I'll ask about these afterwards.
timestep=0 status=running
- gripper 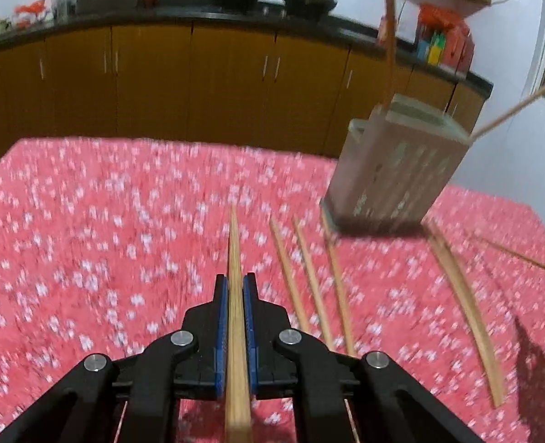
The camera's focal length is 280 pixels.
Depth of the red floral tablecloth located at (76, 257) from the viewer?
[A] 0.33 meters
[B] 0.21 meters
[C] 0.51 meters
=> B
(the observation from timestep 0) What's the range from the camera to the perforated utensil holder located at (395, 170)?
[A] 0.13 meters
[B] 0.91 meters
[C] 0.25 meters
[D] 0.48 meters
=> C
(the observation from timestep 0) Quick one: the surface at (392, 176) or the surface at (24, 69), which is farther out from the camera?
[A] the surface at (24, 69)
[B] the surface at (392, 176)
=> A
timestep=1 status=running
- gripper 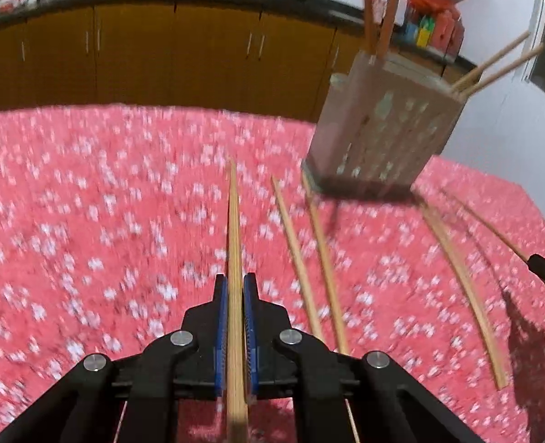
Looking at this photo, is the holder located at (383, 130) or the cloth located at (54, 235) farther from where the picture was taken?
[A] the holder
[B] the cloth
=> A
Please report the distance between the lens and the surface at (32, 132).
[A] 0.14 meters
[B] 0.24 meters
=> B
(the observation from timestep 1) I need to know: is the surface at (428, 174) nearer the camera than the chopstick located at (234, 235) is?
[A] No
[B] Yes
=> A
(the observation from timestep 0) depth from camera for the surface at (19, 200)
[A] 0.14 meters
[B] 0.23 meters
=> B
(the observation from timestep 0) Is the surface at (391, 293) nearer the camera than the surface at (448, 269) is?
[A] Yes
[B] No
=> A
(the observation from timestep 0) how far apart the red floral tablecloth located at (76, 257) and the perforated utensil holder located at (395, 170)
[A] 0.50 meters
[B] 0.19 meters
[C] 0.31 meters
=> C
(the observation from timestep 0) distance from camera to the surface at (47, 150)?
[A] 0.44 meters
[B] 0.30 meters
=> B
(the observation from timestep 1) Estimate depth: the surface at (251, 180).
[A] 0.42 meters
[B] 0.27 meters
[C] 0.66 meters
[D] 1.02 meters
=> B
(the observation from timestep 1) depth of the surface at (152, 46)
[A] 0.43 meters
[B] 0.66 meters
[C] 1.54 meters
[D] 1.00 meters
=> D
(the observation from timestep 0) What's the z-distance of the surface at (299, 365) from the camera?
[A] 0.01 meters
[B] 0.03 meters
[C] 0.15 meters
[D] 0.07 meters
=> D
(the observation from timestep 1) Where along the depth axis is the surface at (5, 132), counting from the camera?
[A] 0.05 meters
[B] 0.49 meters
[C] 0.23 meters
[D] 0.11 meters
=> C
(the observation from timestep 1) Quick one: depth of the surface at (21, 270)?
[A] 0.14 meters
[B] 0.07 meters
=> A
